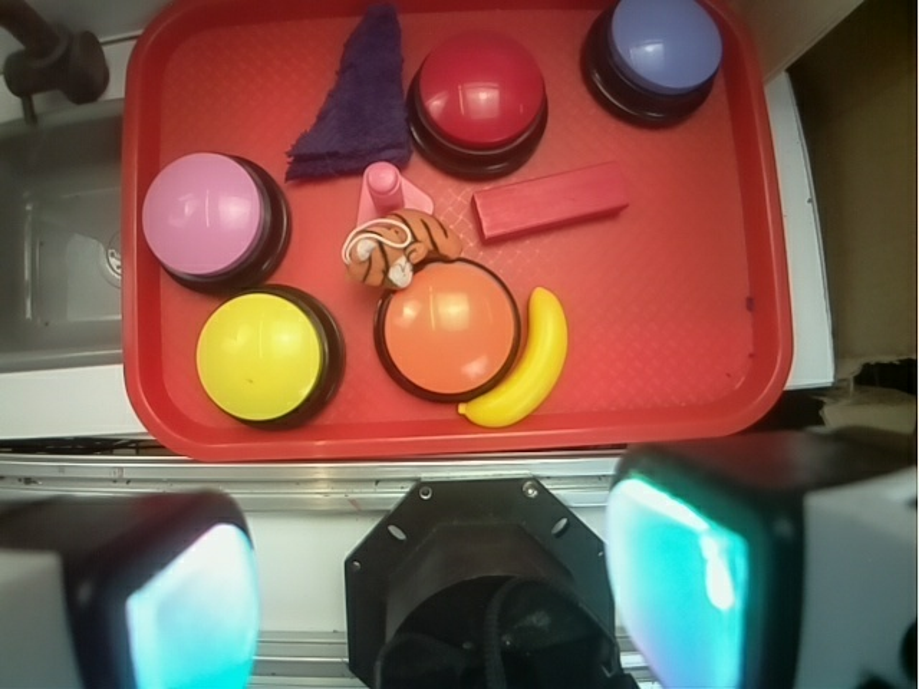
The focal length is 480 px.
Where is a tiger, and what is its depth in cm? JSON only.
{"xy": [399, 246], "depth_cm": 23.7}
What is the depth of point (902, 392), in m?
0.261
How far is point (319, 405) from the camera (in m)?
0.273
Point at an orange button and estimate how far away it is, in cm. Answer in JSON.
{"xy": [448, 329], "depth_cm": 25.5}
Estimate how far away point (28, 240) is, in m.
0.290
